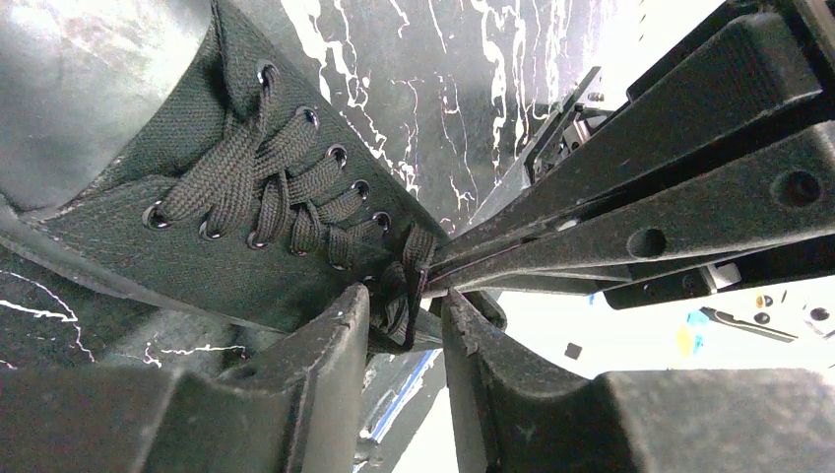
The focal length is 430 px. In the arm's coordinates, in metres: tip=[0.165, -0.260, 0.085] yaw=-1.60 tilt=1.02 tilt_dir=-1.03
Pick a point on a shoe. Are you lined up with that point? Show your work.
Shoe: at (244, 212)
Where the gripper would land, going straight down: (403, 291)
Error right in the picture ≈ -0.039 m
Error up in the picture ≈ 0.035 m
Picture right, in the arm's axes = (cos(yaw), sin(yaw)) = (cos(-1.60), sin(-1.60)) = (-0.029, -1.000)
Picture up, in the arm's axes = (-sin(yaw), cos(yaw)) = (1.000, -0.029)
Move = error right * picture right + error up * picture up = -0.039 * (-0.029, -1.000) + 0.035 * (1.000, -0.029) = (0.036, 0.038) m
Target = tip + move = (0.165, -0.260) + (0.036, 0.038) = (0.201, -0.222) m
Length of the move = sqrt(0.036^2 + 0.038^2) = 0.052 m
Lined up (within 0.02 m)? 0.052 >= 0.02, so no
